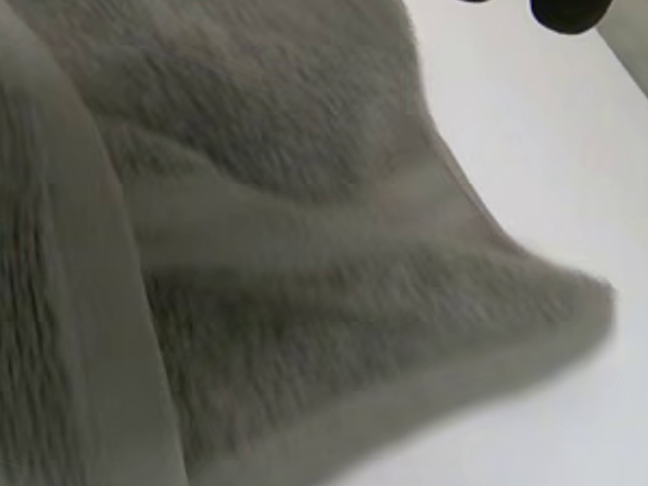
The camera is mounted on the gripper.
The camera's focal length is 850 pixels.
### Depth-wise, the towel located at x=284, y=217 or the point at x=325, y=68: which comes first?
The towel located at x=284, y=217

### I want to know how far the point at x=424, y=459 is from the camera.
About 263 mm

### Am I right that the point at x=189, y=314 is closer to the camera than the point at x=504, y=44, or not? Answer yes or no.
Yes

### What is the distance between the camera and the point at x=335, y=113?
About 310 mm

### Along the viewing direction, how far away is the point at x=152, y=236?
About 231 mm

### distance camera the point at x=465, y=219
About 344 mm

